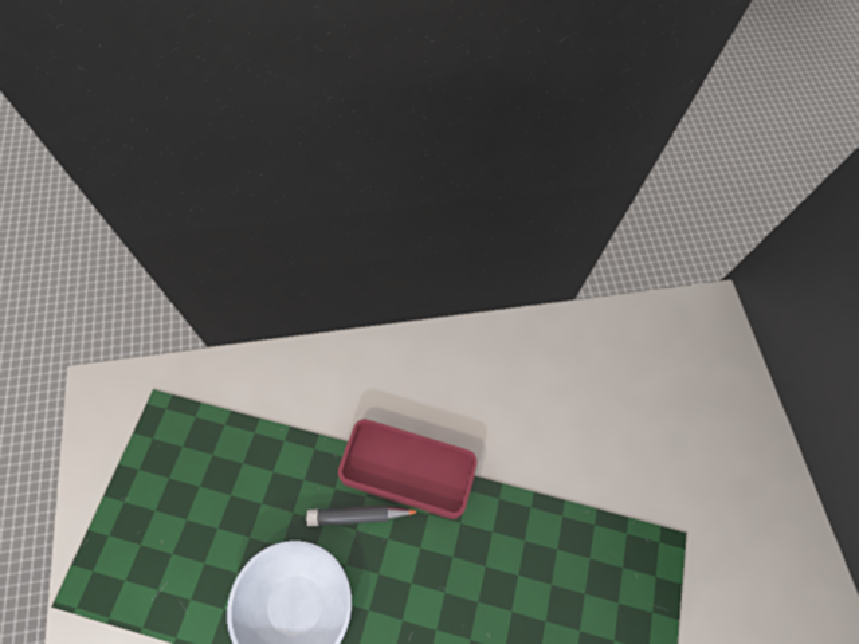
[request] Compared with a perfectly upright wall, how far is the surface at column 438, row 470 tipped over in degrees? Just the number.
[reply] 90
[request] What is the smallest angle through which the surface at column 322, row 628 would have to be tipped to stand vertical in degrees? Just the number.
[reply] 53
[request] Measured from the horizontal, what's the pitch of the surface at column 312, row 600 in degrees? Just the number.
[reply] 0
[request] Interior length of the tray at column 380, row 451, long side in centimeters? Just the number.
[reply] 14.1
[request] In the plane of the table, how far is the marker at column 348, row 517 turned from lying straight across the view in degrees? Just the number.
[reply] 3
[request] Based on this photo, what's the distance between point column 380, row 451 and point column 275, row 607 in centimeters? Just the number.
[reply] 19.8
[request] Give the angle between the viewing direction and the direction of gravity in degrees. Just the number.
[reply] 24
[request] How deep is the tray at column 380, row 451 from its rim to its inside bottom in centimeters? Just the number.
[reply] 2.0
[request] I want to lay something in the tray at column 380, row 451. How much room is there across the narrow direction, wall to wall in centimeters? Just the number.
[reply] 6.8
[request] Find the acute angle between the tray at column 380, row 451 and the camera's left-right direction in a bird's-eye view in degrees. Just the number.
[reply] 17
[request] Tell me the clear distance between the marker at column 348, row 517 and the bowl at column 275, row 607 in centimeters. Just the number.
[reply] 2.7
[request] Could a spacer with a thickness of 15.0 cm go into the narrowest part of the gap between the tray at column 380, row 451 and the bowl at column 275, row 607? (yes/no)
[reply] no
